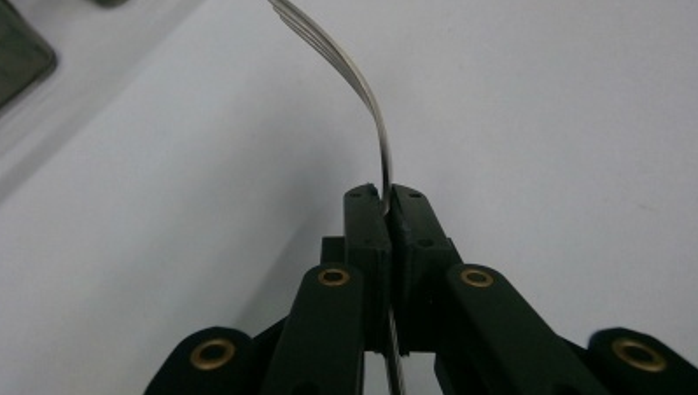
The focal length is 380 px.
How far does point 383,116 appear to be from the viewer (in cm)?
15.4

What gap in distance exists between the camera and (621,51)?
0.167 meters

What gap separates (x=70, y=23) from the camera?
6.68 inches

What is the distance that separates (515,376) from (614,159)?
13.5cm

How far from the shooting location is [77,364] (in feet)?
0.391

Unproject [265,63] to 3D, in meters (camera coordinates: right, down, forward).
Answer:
(-0.036, -0.058, 0.163)

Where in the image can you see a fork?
[362,88]

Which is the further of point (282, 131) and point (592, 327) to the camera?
point (282, 131)

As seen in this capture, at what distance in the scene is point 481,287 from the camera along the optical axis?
0.068 metres

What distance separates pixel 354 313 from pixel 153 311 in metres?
0.094

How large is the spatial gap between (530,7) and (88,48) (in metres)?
0.202

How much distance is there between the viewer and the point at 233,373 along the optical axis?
0.052 metres

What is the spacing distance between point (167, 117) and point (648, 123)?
0.196 meters

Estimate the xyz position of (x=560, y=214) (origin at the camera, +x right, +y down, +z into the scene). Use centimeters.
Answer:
(7.8, 0.6, 14.0)

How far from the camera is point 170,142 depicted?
148mm

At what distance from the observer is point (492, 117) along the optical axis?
154 millimetres

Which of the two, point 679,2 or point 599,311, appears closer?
point 599,311

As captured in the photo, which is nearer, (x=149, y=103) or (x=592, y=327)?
(x=592, y=327)
